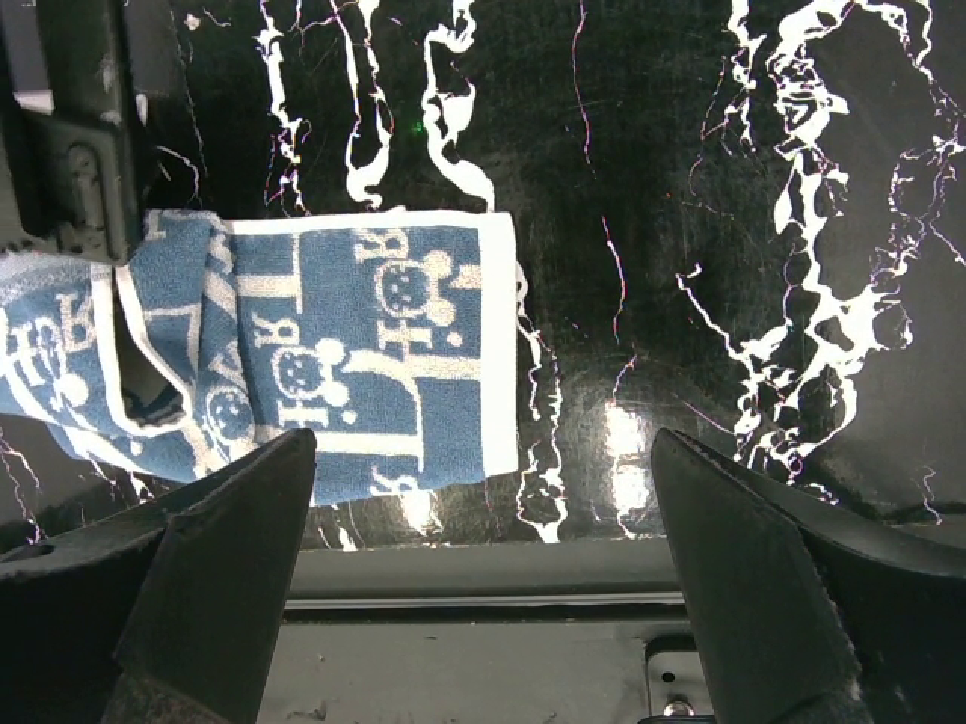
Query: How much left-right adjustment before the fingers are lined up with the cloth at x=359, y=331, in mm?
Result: left by 56 mm
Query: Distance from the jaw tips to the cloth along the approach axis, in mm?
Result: 104 mm
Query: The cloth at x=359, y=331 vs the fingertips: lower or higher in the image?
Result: higher
